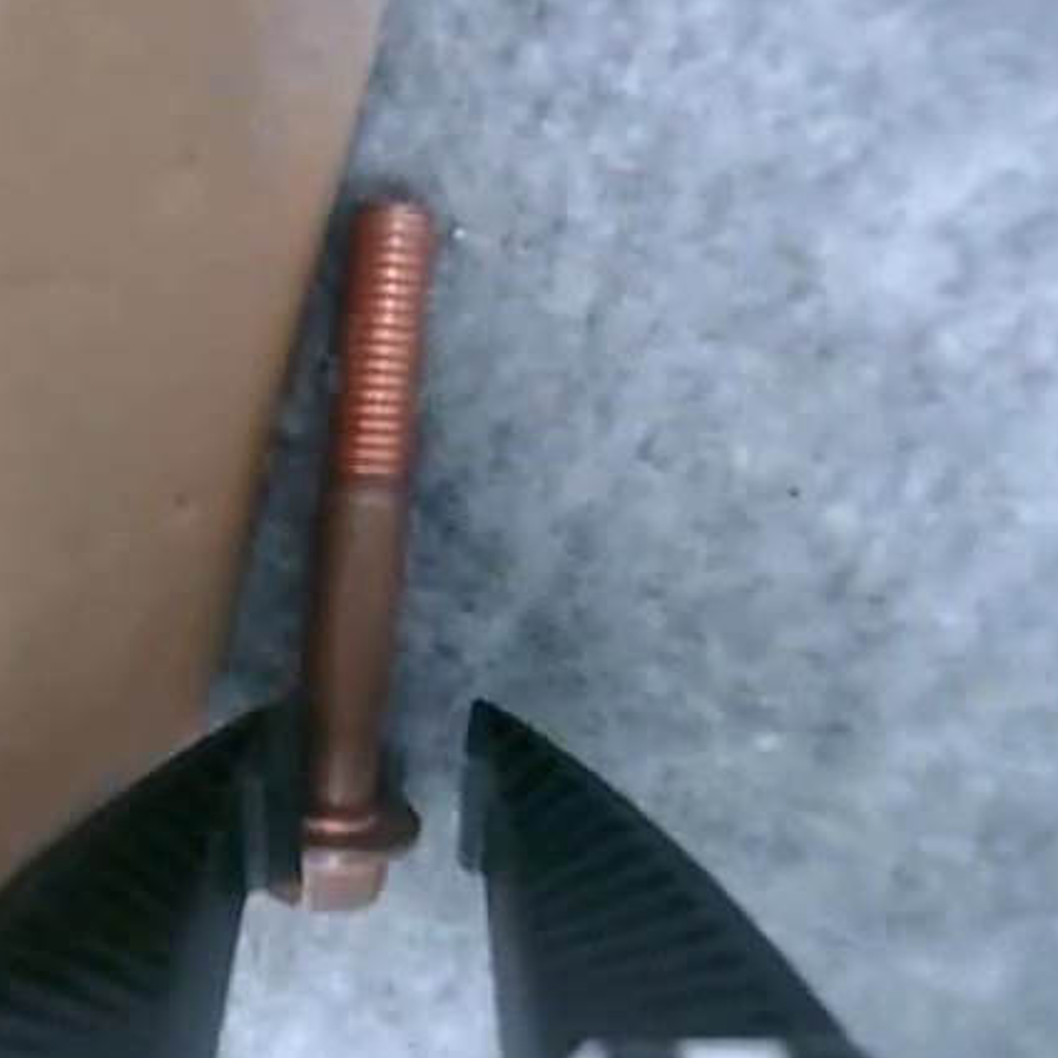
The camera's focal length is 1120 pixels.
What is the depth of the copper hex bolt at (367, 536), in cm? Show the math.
Real size ≈ 7.3 cm
Opposite edges: (355, 906), (378, 202)
Size in pixels = sqrt((378 - 355)^2 + (906 - 202)^2) = 704 px
Distance from the camera = focal length * real size / size in pixels = 1120 * 7.3 / 704 = 11.6 cm
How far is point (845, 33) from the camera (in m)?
0.106
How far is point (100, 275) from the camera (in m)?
0.076
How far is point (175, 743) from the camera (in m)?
0.131
